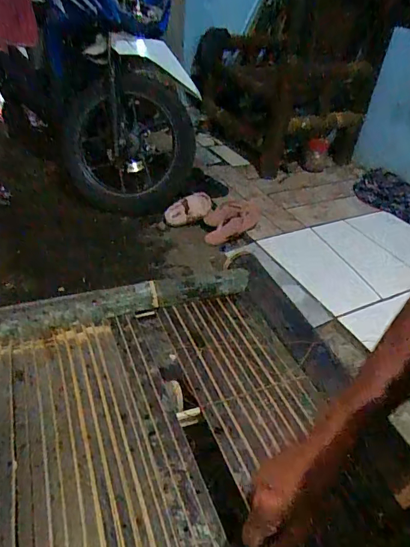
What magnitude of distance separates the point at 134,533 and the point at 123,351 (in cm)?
26.2

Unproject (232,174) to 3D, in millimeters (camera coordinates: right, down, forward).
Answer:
(122, -440, 1894)

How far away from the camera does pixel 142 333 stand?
70.0 cm

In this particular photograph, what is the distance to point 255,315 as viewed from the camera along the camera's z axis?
2.473ft

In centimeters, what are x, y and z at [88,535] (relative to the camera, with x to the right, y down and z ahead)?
(-12.2, 27.4, 45.5)

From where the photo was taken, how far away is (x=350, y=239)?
1633 mm

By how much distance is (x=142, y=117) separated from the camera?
1.436 metres

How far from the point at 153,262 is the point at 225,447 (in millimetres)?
888

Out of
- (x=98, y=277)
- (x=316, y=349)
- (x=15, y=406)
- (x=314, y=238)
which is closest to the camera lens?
(x=15, y=406)

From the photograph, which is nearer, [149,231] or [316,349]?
[316,349]

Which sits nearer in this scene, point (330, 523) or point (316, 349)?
point (330, 523)

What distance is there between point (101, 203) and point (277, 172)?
2.740ft

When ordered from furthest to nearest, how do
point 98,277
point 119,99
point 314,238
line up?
point 314,238 > point 98,277 > point 119,99

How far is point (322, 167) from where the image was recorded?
1969mm

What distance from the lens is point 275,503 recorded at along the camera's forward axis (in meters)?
0.498

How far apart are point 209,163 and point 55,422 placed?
1.529 m

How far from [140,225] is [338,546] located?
1227mm

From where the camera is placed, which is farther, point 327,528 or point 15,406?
point 15,406

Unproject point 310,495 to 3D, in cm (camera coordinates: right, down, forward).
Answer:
(12.3, 25.8, 50.8)

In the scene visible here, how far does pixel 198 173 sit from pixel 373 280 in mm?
814

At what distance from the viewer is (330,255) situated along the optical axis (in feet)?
5.248

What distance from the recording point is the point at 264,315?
75.6 centimetres

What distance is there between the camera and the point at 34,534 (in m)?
0.457
